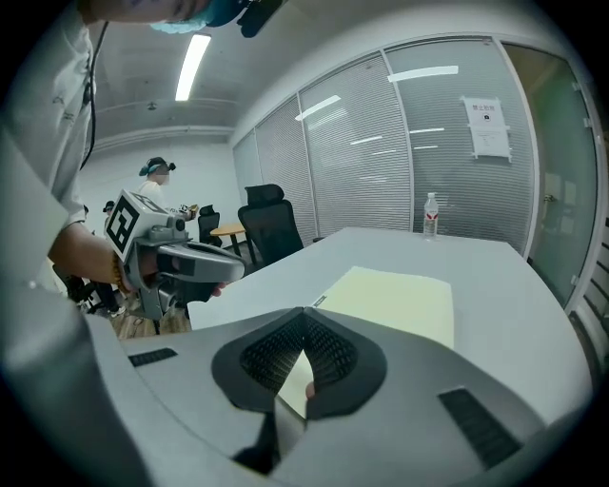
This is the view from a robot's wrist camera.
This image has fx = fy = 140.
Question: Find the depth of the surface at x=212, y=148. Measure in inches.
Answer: approx. 101.5 inches

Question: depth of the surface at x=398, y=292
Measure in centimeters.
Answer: approx. 25.8 centimeters

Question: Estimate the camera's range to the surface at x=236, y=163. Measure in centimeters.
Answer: approx. 281.0 centimeters

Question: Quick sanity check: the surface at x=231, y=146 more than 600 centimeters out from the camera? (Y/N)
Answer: N

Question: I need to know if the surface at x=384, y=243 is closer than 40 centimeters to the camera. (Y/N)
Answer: N

